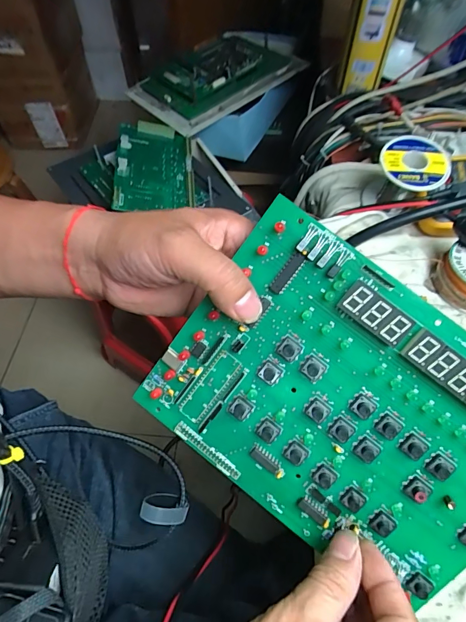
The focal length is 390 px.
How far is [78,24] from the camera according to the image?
1347mm

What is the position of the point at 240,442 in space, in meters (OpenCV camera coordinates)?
(0.005, 0.084, 0.249)

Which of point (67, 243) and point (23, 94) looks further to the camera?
point (23, 94)

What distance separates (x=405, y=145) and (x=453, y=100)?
0.614 feet

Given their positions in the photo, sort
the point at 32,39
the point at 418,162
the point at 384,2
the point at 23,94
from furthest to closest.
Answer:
the point at 23,94 → the point at 32,39 → the point at 384,2 → the point at 418,162

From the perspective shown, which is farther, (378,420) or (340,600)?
(378,420)

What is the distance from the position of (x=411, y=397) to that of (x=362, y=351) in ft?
0.12

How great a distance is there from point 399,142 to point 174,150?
0.39 meters

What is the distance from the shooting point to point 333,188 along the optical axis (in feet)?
1.50

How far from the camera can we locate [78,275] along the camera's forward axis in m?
0.26

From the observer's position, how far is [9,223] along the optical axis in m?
0.26

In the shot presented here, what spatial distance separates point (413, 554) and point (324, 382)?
115mm

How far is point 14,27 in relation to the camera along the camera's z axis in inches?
44.12

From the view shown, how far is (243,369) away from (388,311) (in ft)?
0.30

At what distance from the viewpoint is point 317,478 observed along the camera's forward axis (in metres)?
0.24

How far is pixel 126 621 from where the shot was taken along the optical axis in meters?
0.31

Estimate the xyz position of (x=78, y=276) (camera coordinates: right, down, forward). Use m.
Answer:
(-0.102, -0.023, 0.259)

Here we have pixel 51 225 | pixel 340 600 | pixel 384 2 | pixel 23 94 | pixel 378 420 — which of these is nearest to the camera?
pixel 340 600

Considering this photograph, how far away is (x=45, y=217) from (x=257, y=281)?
14.6 centimetres

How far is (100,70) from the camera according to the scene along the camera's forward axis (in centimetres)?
150.0

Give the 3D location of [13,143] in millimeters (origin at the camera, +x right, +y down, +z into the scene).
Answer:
(-825, -627, 1465)

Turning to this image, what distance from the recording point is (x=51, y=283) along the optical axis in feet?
0.88

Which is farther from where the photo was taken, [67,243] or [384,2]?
[384,2]
